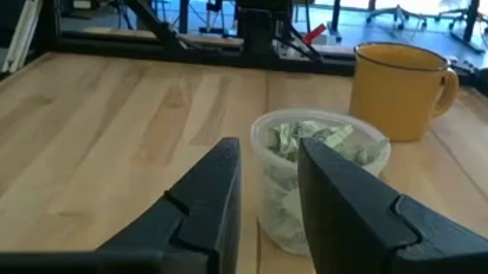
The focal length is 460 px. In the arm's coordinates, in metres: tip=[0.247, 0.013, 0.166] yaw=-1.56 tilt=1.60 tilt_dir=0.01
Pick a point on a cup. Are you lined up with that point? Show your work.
Cup: pixel (403, 95)
Where the gripper would land if it went straight down: below the picture
Offset right in the picture ~ 0.184 m
Offset up in the picture ~ 0.384 m
Picture right, in the arm's axes = (cos(yaw), sin(yaw)) = (cos(-1.56), sin(-1.56)) = (0.011, -1.000)
Picture up, in the arm's axes = (-sin(yaw), cos(yaw)) = (1.000, 0.011)
Move = offset right * picture right + offset up * picture up = 0.184 * (0.011, -1.000) + 0.384 * (1.000, 0.011) = (0.386, -0.180) m
New position = tip + move = (0.247, 0.013) + (0.386, -0.180) = (0.633, -0.167) m
Distance to move = sqrt(0.386**2 + (-0.180)**2) = 0.426 m
Lined up (within 0.02 m)? 0.426 >= 0.02, so no
